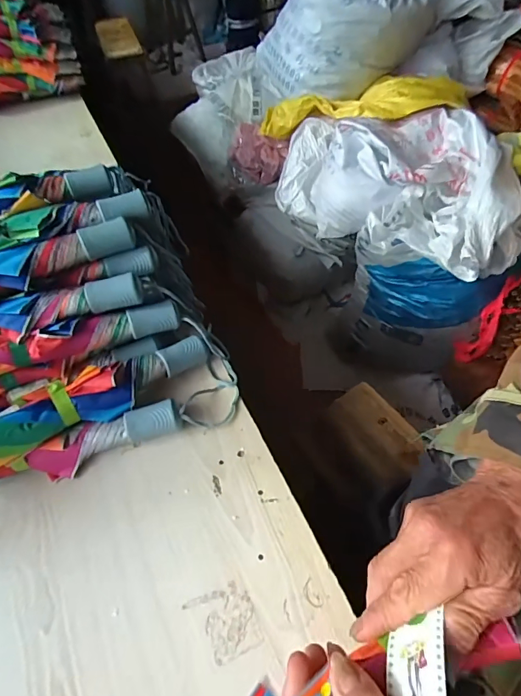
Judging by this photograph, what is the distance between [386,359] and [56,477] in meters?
1.102

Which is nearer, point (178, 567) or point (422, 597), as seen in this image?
point (422, 597)

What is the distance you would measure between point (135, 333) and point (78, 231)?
0.130 metres

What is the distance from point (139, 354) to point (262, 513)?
0.242m

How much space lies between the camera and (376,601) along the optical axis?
29.2 centimetres

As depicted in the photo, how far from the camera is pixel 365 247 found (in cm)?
114.9

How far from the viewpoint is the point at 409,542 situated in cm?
29.0

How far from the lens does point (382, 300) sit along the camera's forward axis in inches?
48.80

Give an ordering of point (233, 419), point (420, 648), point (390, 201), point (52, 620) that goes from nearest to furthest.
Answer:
1. point (420, 648)
2. point (52, 620)
3. point (233, 419)
4. point (390, 201)

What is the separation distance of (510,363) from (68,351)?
1.504 feet

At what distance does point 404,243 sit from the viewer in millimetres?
1115

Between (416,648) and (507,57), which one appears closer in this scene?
(416,648)

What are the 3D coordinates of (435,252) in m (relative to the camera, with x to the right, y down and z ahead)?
(0.452, -0.248, 1.053)

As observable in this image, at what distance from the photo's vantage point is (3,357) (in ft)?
1.473

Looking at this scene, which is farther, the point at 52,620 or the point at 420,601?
the point at 52,620

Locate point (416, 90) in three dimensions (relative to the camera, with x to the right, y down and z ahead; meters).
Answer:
(0.500, -0.820, 1.294)

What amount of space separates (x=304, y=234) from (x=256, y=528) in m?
1.168

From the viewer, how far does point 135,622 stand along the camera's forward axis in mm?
376

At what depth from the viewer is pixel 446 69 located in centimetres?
149.0

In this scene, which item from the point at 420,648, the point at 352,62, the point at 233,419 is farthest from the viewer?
the point at 352,62

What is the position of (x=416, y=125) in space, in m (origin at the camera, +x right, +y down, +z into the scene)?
(0.469, -0.664, 1.215)

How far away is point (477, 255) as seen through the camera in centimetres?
97.2

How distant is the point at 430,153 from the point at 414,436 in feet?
3.116
